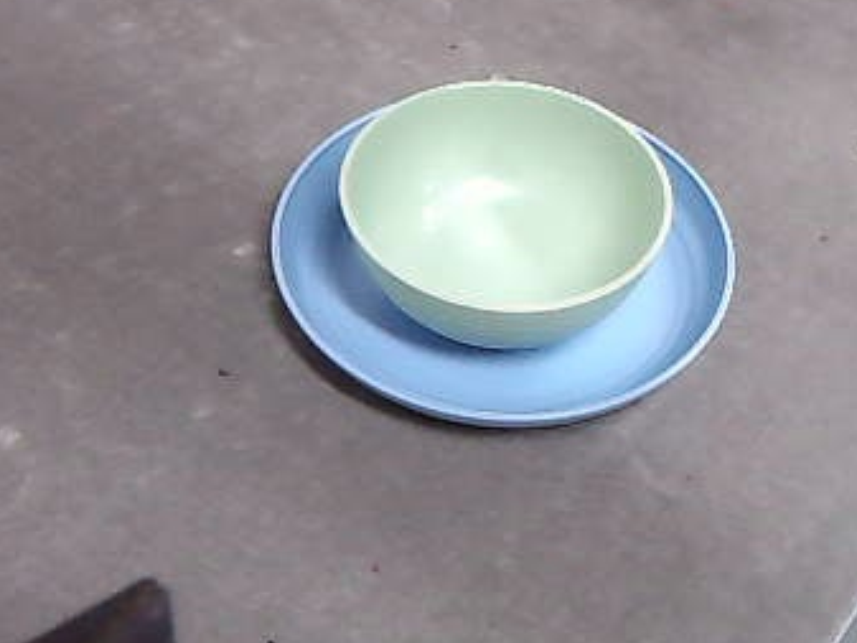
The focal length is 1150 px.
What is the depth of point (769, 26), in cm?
68.1
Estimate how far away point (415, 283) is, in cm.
44.6
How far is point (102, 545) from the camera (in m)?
0.41
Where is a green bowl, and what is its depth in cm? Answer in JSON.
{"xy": [509, 207], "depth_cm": 53.0}
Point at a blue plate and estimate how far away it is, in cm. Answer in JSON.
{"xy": [626, 354], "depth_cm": 49.2}
